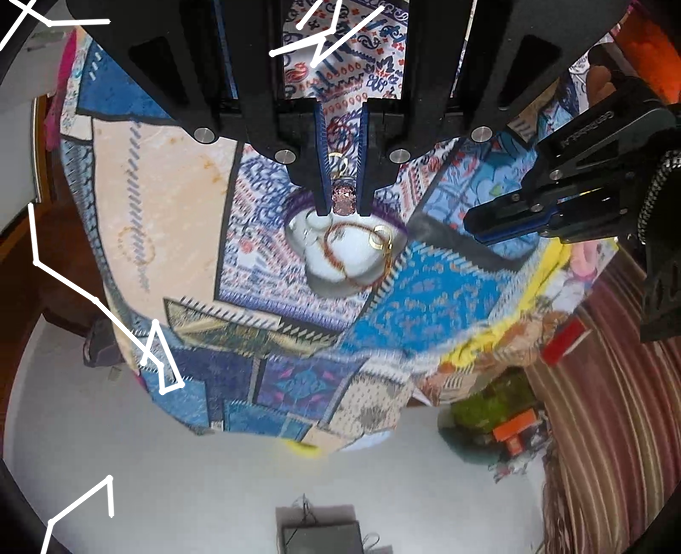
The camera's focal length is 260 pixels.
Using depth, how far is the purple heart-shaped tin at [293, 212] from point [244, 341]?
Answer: ~235 mm
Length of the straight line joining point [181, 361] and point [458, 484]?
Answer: It's about 1742 mm.
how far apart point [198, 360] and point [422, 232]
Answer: The distance is about 512 mm.
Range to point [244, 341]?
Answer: It's roughly 343 mm from the lens.
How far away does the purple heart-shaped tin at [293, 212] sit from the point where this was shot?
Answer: The purple heart-shaped tin at [293, 212] sits about 190 mm away.
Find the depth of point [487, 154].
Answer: Estimated at 198 mm.
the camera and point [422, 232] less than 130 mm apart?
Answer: nope
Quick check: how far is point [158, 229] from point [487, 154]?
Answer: It comes to 325 mm.
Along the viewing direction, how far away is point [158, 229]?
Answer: Somewhere near 212 mm.
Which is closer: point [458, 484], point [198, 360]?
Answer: The closer one is point [198, 360].
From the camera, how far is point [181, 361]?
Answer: The depth is 475 mm.
